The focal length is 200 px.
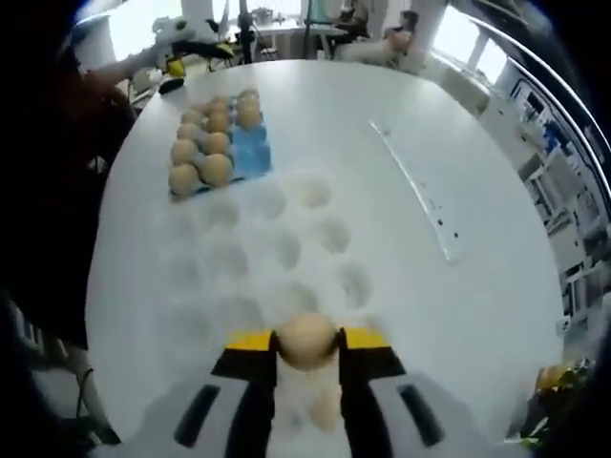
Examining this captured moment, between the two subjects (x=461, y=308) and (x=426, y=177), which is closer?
(x=461, y=308)

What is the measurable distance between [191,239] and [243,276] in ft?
0.243

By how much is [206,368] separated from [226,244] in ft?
0.429

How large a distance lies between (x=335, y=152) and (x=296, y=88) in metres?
0.253

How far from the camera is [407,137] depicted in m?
0.335

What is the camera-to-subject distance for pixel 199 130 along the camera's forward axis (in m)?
0.243

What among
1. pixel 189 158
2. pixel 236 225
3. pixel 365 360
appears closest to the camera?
pixel 365 360

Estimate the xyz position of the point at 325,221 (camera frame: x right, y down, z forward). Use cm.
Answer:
(1.7, -1.4, 20.4)

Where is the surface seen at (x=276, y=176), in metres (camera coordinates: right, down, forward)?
(-0.037, -0.067, 0.221)

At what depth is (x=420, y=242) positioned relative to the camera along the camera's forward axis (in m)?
0.236

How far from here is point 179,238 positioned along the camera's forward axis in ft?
0.623

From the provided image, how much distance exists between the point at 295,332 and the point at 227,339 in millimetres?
98

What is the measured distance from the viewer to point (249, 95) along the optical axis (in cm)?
28.7

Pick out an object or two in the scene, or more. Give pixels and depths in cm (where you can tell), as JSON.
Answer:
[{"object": "blue egg tray", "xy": [252, 154], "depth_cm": 24.5}, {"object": "white round table", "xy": [496, 286]}, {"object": "pale egg", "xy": [307, 343], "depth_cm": 9.5}, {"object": "long thin strip", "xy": [420, 196], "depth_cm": 27.0}, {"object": "white dimpled tray", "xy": [276, 250], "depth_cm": 18.8}]

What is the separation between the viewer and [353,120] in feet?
1.103

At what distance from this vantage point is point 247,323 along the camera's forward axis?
0.533ft

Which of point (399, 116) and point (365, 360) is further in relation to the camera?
point (399, 116)

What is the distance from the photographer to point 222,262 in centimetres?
18.1
